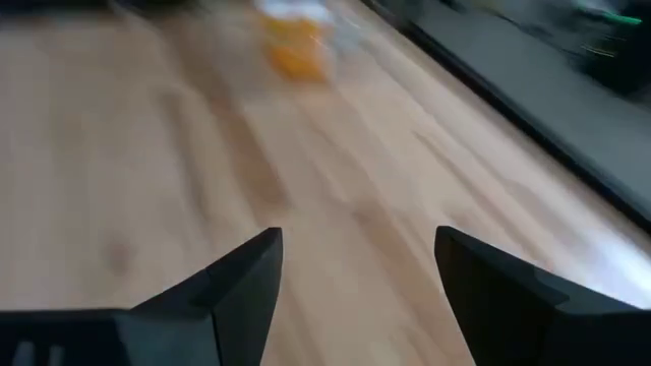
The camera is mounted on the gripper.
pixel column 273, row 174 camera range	13.2 inches.
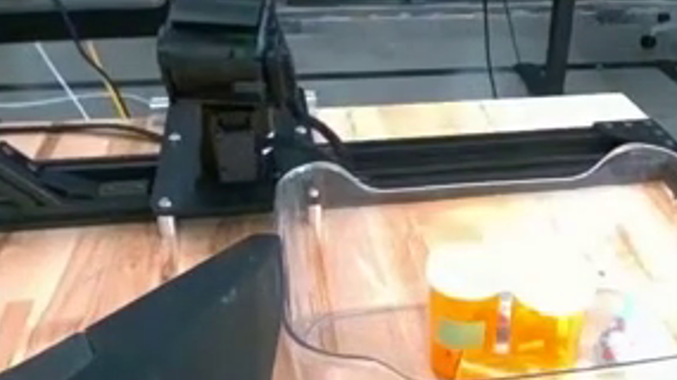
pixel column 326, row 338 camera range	18.7 inches.
